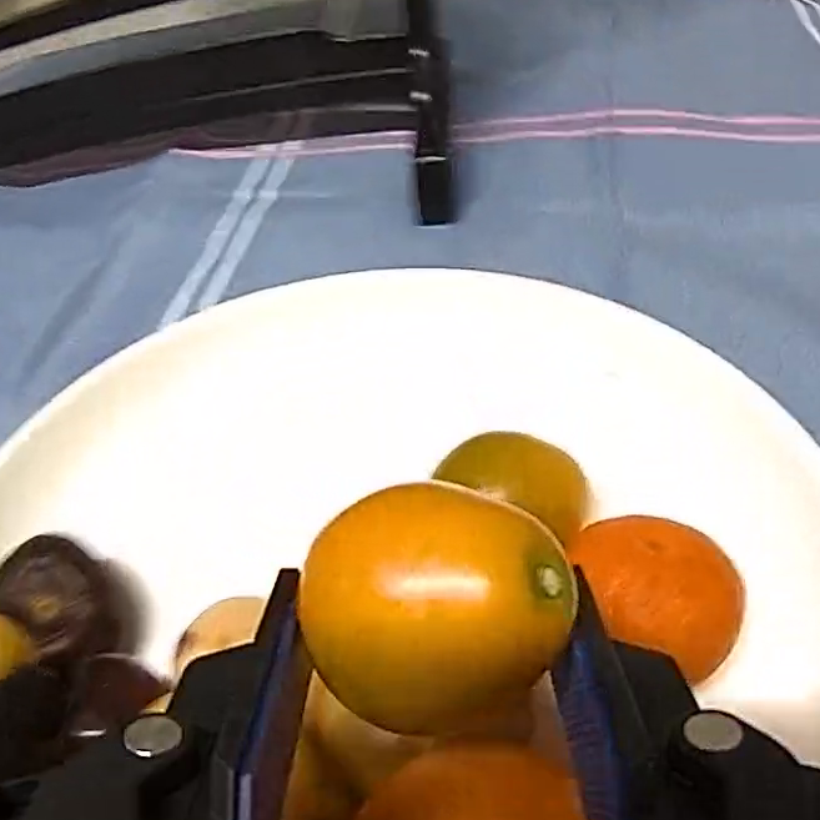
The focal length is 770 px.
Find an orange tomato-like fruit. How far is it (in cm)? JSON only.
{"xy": [433, 623], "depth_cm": 9.1}
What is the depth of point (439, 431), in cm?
22.3
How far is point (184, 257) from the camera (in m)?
0.323
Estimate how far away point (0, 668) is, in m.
0.140
